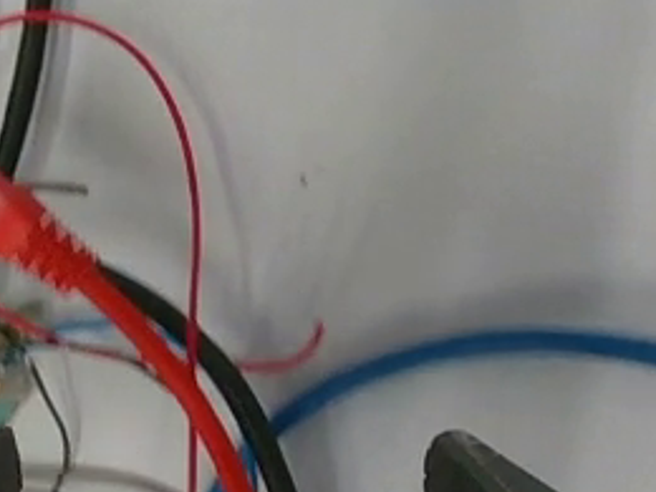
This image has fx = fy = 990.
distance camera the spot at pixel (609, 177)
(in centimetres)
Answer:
21.3 cm or so.
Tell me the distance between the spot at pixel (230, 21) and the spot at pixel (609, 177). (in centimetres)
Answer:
About 9.2 cm apart.
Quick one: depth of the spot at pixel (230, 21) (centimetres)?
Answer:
Its depth is about 23.4 cm.
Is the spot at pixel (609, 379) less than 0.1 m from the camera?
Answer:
No
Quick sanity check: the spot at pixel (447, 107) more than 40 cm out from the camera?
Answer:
No
